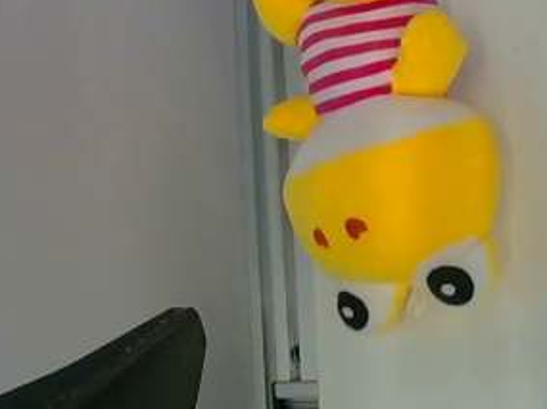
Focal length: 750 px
does pixel (70,135) sit further than 30 centimeters away from the lens
Answer:
Yep
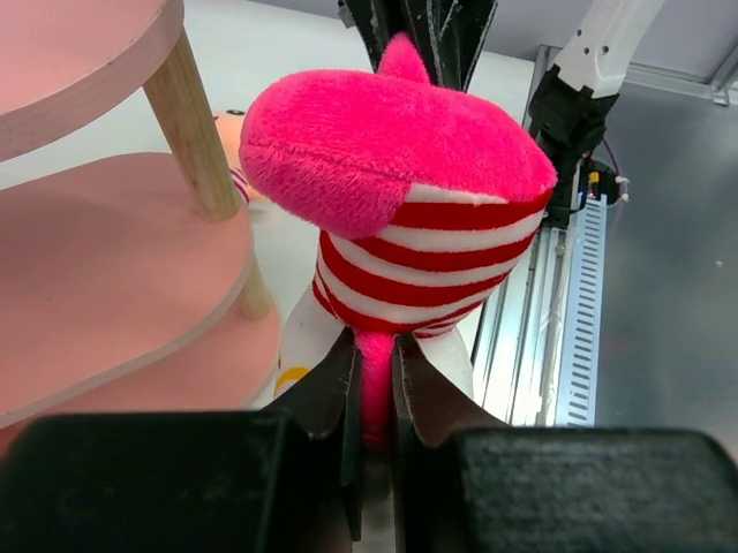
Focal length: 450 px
does pixel (675,267) sit further than 100 centimeters away from the lens
Answer:
Nope
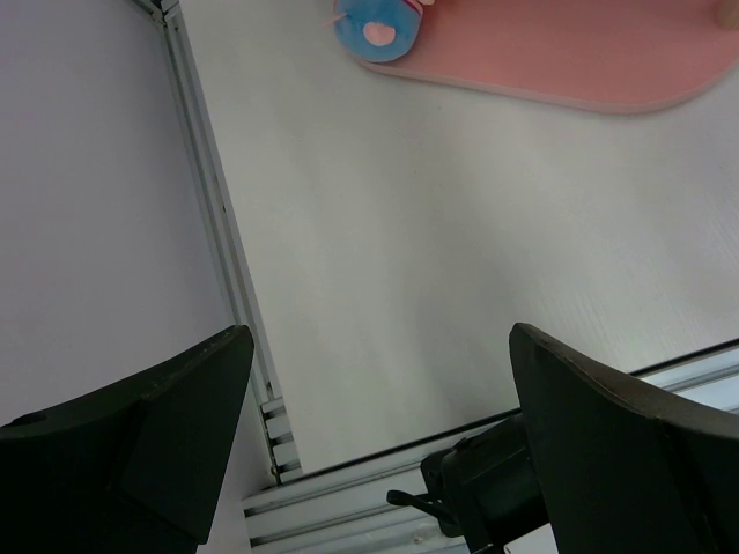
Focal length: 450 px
does pixel (549,264) sit further than 90 centimeters away from the lens
Answer:
Nope
